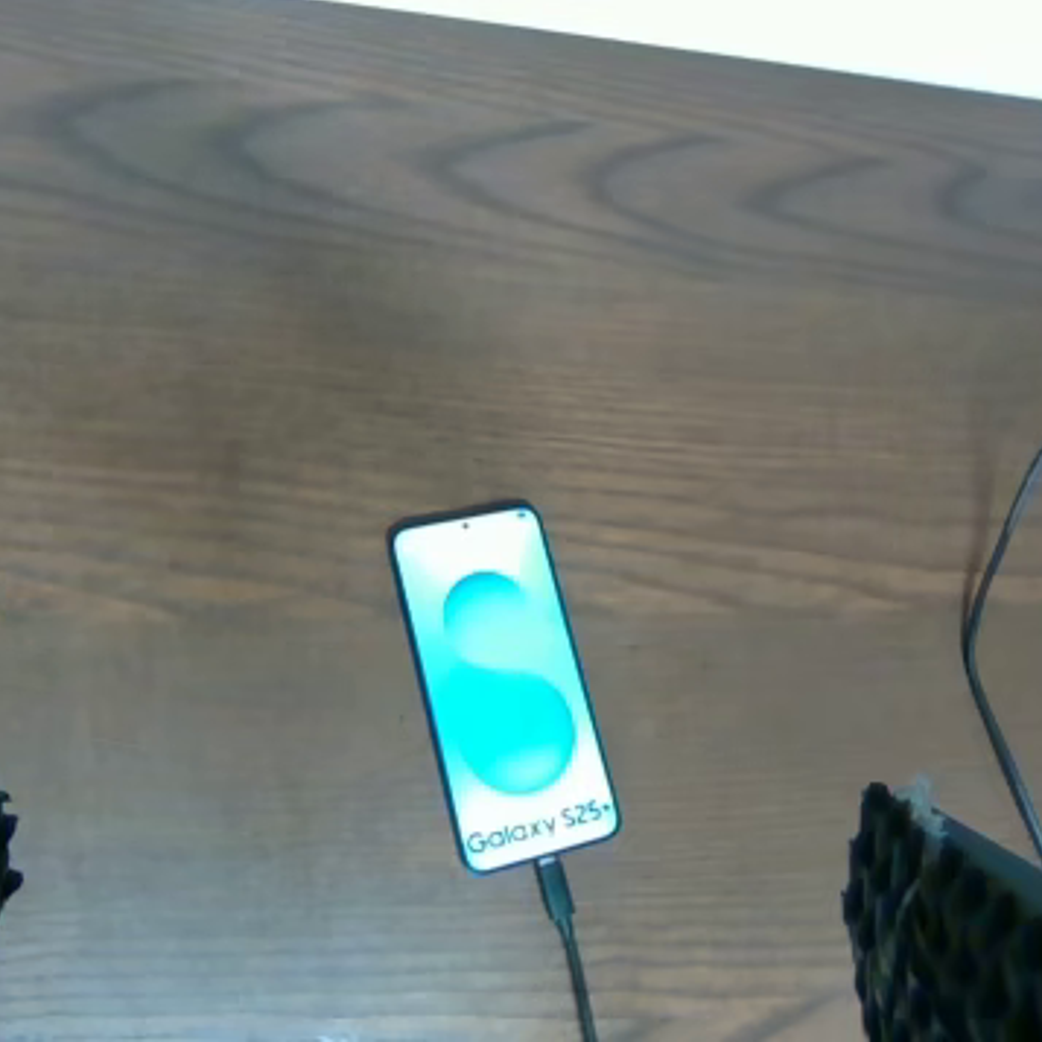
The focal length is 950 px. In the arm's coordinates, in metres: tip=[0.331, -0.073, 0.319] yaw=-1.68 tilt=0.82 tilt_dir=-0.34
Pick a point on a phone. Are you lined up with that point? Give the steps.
Phone: at (526, 780)
Spot straight below the gripper: (247, 845)
Error right in the image ≈ 0.118 m
Error up in the image ≈ 0.028 m
Image right, in the arm's axes = (cos(yaw), sin(yaw)) = (cos(-1.68), sin(-1.68)) = (-0.109, -0.994)
Image up, in the arm's axes = (-sin(yaw), cos(yaw)) = (0.994, -0.109)
Move = error right × image right + error up × image up = 0.118 × (-0.109, -0.994) + 0.028 × (0.994, -0.109) = (0.015, -0.120) m
Target = tip + move = (0.331, -0.073) + (0.015, -0.120) = (0.346, -0.193) m
Distance to move = √(0.015² + (-0.120)²) = 0.121 m
Lined up (within 0.02 m)? 0.121 ≥ 0.02, so no
